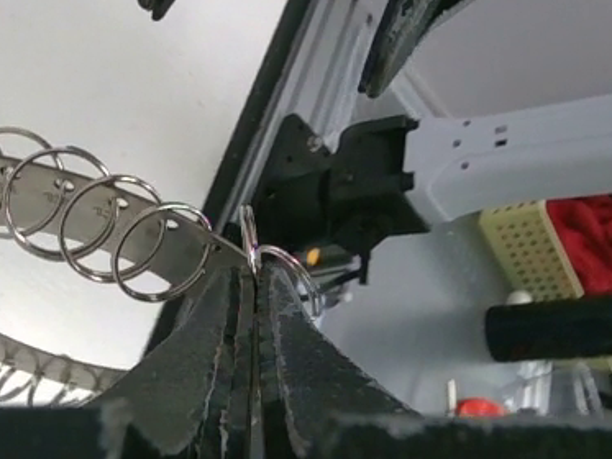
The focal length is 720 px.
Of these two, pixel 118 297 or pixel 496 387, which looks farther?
pixel 496 387

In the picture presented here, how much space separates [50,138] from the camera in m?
0.450

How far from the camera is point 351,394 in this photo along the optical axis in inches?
3.23

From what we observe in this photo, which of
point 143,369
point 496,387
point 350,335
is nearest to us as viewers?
point 143,369

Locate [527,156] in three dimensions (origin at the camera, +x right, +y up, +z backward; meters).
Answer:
(0.137, 0.046, -0.449)

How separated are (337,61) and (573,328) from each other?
393 millimetres

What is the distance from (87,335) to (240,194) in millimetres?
190

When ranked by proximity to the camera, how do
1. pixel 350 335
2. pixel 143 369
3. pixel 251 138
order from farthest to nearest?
pixel 350 335 → pixel 251 138 → pixel 143 369

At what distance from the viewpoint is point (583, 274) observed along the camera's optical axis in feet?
3.121

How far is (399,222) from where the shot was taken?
52.7cm

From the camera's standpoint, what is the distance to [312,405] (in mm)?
77

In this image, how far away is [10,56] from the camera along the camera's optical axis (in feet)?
1.437

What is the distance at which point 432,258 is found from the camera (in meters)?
0.801

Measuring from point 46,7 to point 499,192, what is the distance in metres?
0.327

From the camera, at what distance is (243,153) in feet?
1.976

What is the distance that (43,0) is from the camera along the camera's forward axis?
0.464m

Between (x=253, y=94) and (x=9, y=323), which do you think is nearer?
(x=9, y=323)

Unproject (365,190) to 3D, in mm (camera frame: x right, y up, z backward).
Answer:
(42, 28, -518)

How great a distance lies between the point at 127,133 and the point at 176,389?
442mm

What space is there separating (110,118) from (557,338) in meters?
0.568

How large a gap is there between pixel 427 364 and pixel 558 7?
396mm

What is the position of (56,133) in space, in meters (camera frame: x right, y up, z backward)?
(-0.164, 0.063, -0.455)
